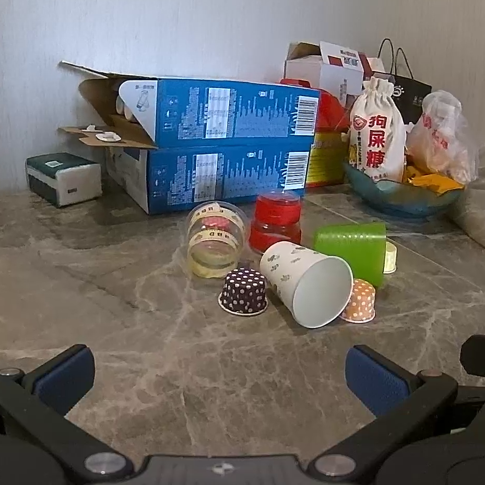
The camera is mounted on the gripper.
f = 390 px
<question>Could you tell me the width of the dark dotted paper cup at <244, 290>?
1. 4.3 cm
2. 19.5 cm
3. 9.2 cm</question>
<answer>1. 4.3 cm</answer>
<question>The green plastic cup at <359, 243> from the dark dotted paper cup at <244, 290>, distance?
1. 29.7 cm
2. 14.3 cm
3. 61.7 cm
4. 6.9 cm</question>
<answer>2. 14.3 cm</answer>
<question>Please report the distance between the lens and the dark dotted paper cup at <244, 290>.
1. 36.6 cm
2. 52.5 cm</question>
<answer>1. 36.6 cm</answer>
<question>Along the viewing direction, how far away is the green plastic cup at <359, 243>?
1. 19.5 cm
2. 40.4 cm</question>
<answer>2. 40.4 cm</answer>
